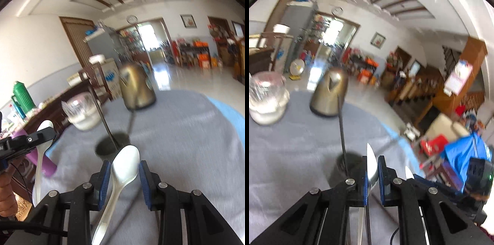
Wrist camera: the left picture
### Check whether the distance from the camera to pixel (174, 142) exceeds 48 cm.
no

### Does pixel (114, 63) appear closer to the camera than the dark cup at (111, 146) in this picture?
no

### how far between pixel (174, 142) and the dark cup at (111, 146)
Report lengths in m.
0.183

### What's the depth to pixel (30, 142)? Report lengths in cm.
11.4

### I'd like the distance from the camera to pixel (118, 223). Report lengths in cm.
17.0

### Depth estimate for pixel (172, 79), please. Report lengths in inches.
101.3

